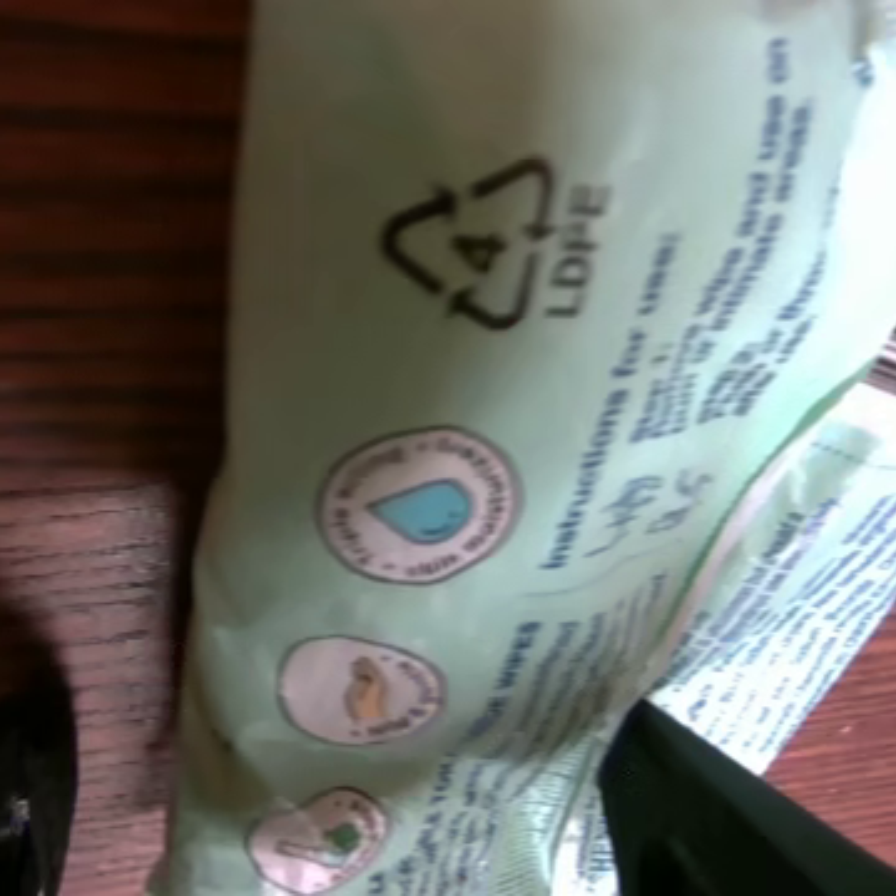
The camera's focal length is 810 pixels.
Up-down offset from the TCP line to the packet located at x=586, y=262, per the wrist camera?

up: 5.9cm

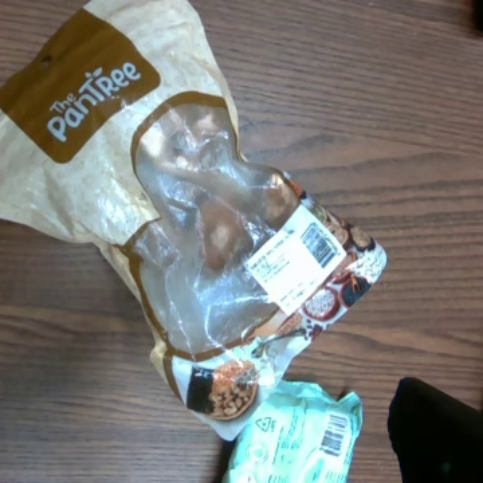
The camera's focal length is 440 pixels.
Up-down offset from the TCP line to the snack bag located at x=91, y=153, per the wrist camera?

up: 2.1cm

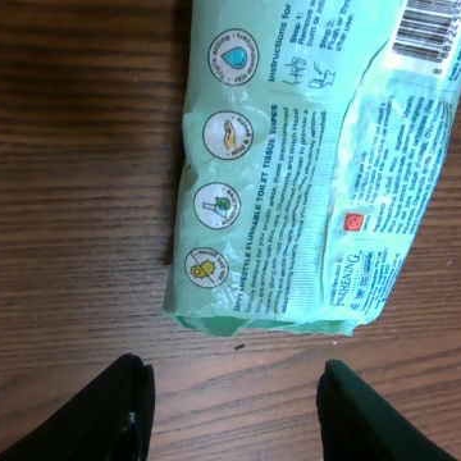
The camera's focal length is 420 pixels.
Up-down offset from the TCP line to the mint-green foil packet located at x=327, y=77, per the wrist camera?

up: 6.1cm

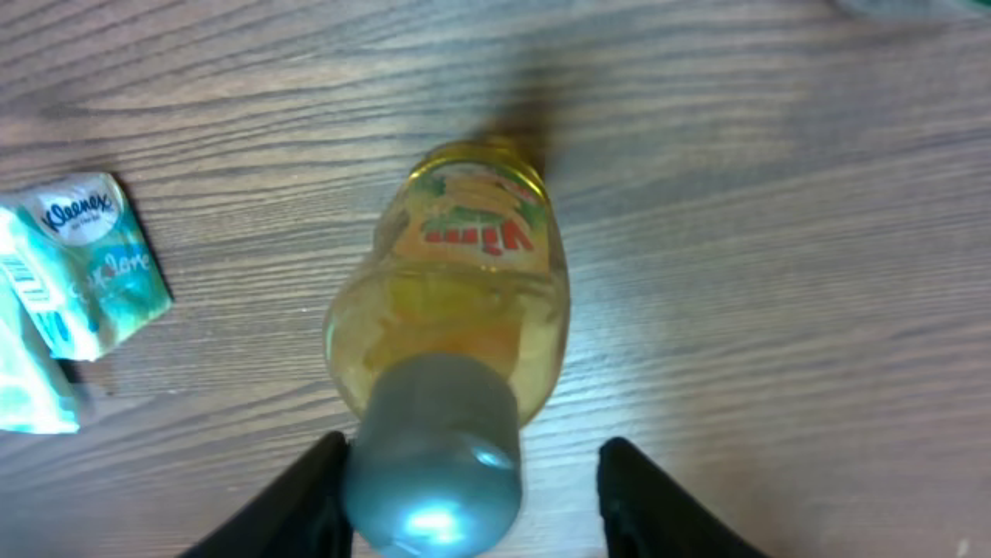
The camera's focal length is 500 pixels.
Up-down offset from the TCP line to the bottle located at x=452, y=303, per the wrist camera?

up: 2.2cm

